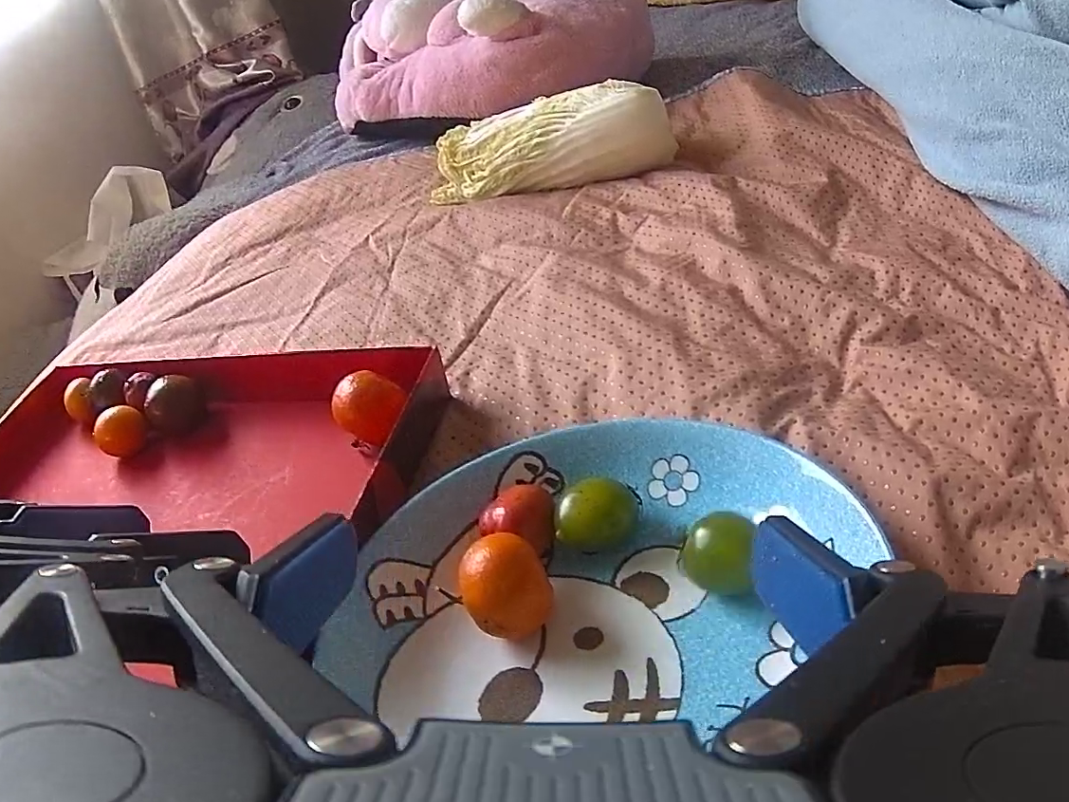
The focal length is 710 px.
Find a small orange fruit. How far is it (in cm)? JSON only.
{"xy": [501, 576], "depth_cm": 24.0}
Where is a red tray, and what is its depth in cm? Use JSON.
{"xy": [269, 460], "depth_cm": 36.4}
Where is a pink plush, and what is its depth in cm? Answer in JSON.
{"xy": [449, 41], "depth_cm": 67.3}
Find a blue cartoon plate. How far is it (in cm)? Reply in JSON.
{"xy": [633, 641], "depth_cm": 24.2}
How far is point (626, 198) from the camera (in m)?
0.513
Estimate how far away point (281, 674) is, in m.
0.065
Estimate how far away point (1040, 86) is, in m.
0.339
